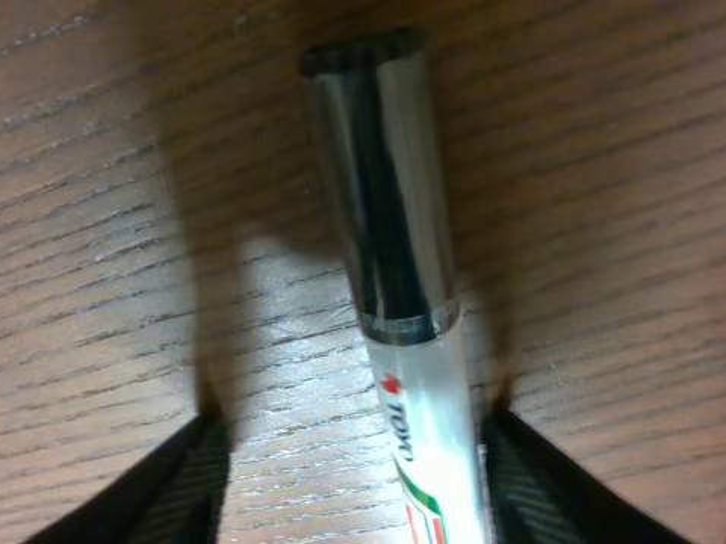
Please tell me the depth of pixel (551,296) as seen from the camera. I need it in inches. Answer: About 3.3 in
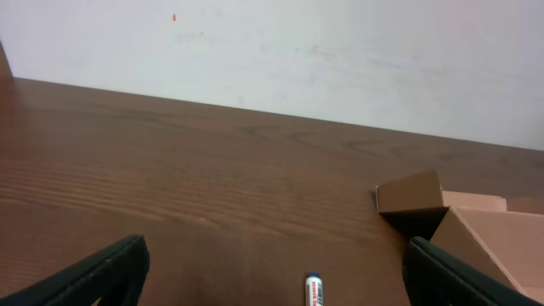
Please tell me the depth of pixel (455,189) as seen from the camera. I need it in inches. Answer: About 17.9 in
